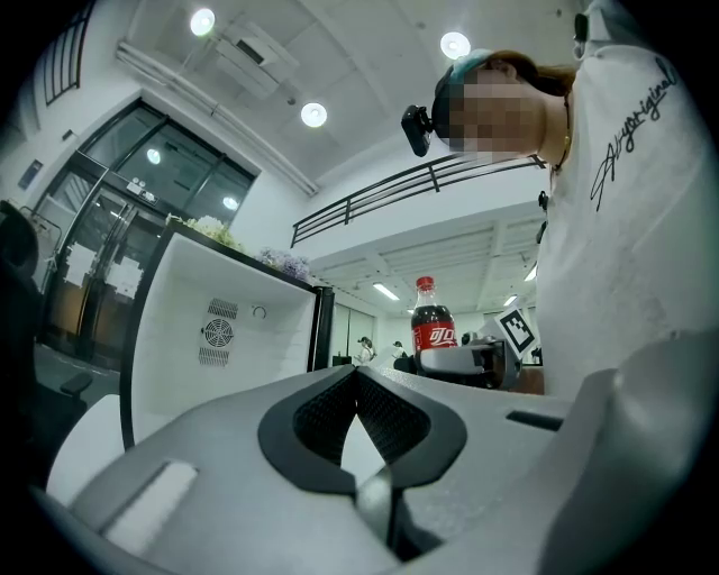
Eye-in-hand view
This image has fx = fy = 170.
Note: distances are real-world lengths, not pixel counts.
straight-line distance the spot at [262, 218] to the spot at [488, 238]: 14.0 feet.
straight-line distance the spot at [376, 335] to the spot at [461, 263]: 14.2 feet.
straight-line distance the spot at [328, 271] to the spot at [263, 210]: 6.5 feet.
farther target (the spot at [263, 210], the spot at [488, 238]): The spot at [263, 210].
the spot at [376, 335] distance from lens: 20.8 feet.
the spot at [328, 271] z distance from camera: 12.0 feet.
